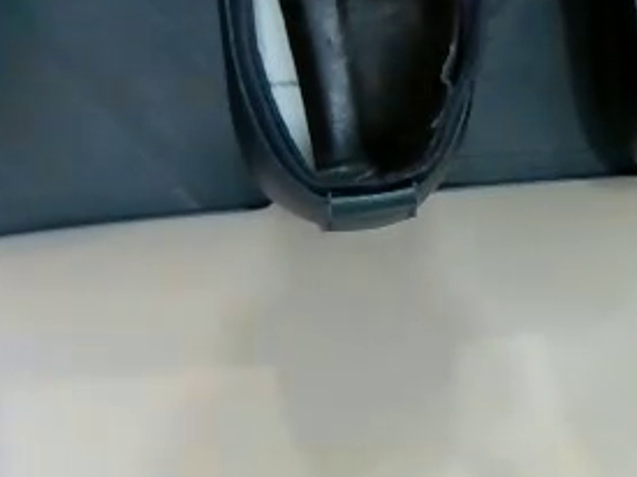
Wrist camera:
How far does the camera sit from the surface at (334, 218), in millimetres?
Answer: 234 millimetres.
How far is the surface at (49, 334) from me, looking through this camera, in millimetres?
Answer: About 377 millimetres.
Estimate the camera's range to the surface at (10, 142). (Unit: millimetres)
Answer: It's 312 millimetres away.
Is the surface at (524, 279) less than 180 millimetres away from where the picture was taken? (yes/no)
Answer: No
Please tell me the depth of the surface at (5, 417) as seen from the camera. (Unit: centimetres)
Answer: About 37.7 centimetres.
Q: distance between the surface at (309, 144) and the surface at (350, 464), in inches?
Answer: About 6.6 inches apart.
